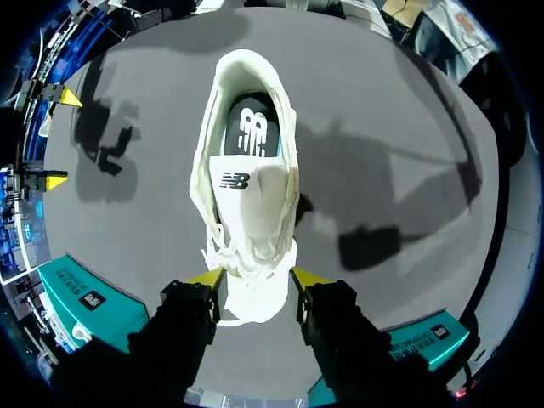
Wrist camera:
please estimate depth for pixel (347, 263)
Answer: 23.3 cm.
Any idea how far pixel (275, 358) is from pixel (161, 193)?
Answer: 36.9 cm.
Do you think pixel (275, 358) or pixel (331, 103) is closer to the camera?
Answer: Pixel (331, 103).
